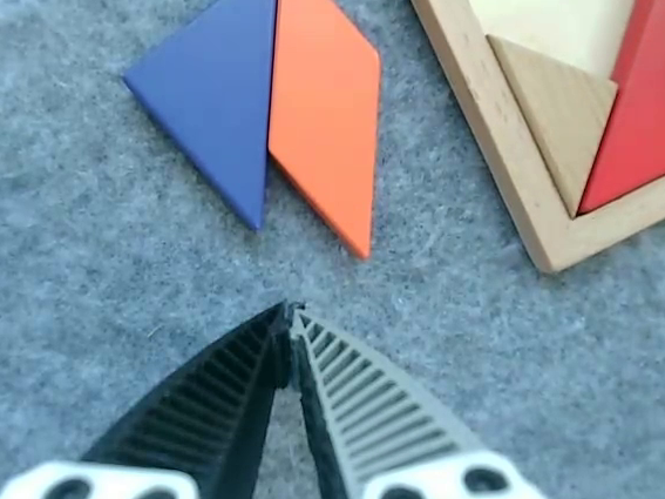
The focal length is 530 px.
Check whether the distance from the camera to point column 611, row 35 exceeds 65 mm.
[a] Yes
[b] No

a

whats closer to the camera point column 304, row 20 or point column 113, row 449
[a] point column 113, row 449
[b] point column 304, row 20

a

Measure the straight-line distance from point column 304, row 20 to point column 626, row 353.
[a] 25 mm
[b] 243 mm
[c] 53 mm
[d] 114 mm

d

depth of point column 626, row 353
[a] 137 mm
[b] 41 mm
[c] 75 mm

a

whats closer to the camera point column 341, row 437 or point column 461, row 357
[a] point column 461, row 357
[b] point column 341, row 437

b

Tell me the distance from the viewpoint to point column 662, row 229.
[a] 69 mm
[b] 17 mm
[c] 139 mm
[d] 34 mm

c

